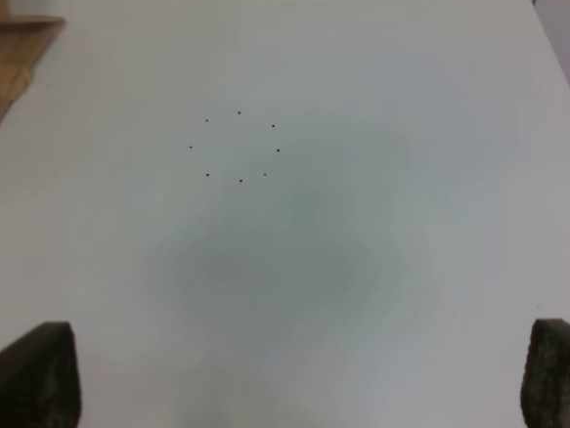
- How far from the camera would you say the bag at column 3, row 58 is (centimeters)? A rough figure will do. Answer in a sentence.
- The bag at column 3, row 58 sits 58 cm from the camera.
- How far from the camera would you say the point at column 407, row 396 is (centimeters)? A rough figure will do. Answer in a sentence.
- The point at column 407, row 396 sits 38 cm from the camera.
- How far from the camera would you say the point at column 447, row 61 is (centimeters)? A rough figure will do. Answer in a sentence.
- The point at column 447, row 61 sits 60 cm from the camera.
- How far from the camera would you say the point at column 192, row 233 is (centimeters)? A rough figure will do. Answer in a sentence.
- The point at column 192, row 233 sits 46 cm from the camera.
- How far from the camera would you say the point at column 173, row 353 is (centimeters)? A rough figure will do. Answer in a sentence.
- The point at column 173, row 353 sits 40 cm from the camera.
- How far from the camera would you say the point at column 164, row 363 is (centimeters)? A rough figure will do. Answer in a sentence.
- The point at column 164, row 363 sits 39 cm from the camera.
